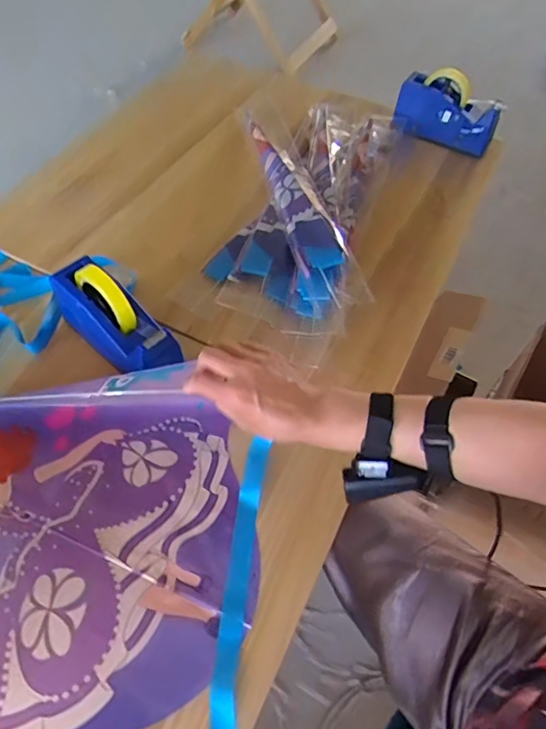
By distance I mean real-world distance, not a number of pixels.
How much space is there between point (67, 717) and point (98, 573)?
0.135 metres

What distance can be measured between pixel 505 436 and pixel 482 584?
22.3 centimetres

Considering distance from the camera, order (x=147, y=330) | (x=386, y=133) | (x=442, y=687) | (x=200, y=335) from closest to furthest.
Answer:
(x=442, y=687) < (x=147, y=330) < (x=200, y=335) < (x=386, y=133)

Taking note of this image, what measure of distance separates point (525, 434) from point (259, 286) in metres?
0.493

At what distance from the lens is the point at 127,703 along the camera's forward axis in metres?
0.507

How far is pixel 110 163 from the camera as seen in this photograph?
3.577 feet

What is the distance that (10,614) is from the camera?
539 mm

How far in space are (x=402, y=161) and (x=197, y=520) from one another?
3.114ft

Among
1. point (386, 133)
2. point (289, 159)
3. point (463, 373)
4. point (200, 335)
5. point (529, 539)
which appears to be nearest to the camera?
point (200, 335)

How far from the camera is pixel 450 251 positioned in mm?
1092

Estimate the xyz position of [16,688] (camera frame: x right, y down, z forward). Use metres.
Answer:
(-0.249, 0.313, 0.498)

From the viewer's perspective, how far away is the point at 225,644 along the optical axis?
1.790ft

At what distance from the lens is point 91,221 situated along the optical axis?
1.082 meters

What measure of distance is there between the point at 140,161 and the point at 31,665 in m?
0.925

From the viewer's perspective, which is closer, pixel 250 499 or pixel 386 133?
pixel 250 499

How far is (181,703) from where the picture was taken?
51.3cm

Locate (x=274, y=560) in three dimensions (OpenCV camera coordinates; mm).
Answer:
(3, 290, 766)

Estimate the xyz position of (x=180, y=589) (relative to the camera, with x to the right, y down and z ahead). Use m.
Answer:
(-0.103, 0.251, 0.576)

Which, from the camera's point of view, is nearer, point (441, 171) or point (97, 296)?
point (97, 296)

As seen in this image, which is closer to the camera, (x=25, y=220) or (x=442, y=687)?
(x=442, y=687)

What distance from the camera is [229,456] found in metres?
0.680

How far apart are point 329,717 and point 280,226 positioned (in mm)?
908

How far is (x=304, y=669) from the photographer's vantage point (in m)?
1.014
